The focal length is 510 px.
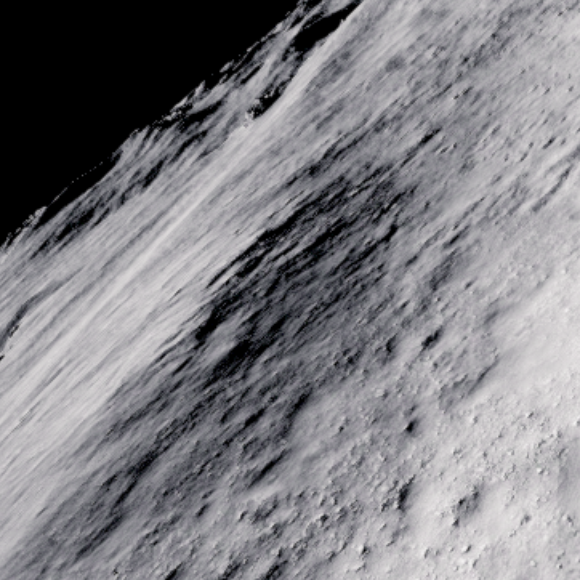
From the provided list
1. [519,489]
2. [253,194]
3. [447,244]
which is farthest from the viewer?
[253,194]

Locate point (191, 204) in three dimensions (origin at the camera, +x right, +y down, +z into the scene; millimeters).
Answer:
(-13335, -11653, 71263)

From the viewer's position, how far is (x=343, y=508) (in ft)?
23.7

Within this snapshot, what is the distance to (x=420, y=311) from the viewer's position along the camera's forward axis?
1089 cm

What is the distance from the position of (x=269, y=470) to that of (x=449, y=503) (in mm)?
3801

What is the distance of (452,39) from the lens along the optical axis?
36.5 meters

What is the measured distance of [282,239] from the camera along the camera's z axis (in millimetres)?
21486

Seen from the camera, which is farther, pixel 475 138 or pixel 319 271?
pixel 475 138

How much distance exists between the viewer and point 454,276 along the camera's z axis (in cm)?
1129

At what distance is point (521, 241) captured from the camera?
1076 cm

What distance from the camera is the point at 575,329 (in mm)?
7223

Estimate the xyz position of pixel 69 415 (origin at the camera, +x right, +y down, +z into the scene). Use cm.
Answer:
(-803, 463, 1905)

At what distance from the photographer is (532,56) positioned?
875 inches

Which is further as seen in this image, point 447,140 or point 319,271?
point 447,140

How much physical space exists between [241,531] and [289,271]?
35.2 ft

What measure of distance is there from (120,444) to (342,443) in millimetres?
7433

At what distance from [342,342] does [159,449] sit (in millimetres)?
4978

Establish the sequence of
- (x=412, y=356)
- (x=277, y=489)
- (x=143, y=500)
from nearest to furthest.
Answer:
(x=277, y=489) → (x=412, y=356) → (x=143, y=500)

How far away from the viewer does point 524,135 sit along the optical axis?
16.0 m

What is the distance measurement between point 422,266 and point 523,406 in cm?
647

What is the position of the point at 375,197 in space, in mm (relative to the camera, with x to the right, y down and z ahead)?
(3352, -3538, 19779)

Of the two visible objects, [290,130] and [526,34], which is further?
[290,130]

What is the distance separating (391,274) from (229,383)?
16.6 feet
